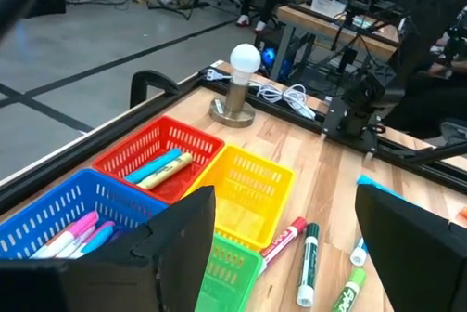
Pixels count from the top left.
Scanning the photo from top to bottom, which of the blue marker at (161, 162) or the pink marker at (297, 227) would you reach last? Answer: the pink marker
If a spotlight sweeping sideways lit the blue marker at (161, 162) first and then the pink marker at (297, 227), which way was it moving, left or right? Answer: right
